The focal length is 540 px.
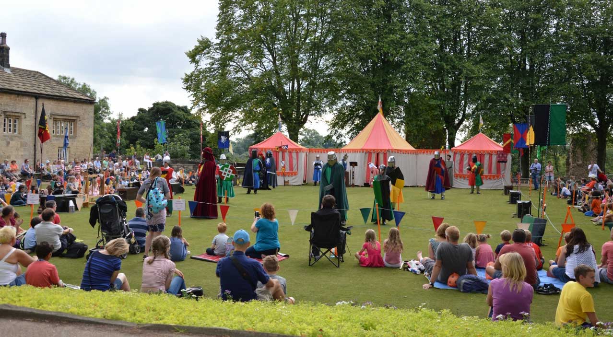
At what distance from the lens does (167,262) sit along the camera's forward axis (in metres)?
6.36

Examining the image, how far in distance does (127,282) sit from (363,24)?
2948 cm

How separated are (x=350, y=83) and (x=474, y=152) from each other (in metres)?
9.91

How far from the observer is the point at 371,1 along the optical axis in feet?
112

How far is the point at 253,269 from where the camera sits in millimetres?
5891

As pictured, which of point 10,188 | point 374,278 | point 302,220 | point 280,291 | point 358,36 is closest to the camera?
point 280,291

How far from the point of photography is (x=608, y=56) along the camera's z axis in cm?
3158

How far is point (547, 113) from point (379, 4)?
21.1 m

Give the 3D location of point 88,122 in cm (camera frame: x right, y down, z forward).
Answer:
(-1431, -299, 3556)

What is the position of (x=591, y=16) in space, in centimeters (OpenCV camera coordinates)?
(1713, -915, 3259)

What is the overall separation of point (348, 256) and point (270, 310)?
195 inches

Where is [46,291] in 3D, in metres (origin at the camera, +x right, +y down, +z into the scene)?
(-2.73, 1.29, 5.69)

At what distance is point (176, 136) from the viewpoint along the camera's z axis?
52.4 metres

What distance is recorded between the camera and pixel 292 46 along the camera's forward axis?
3441cm

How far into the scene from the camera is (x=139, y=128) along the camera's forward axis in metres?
57.2

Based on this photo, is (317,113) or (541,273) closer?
(541,273)

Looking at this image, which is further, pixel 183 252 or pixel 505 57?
pixel 505 57

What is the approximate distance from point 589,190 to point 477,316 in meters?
15.7

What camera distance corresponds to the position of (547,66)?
33.8m

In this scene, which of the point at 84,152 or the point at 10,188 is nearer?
the point at 10,188

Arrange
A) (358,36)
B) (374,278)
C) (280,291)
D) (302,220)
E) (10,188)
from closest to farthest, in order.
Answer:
(280,291), (374,278), (302,220), (10,188), (358,36)

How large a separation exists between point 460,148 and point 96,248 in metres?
22.9

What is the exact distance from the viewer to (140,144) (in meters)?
55.7
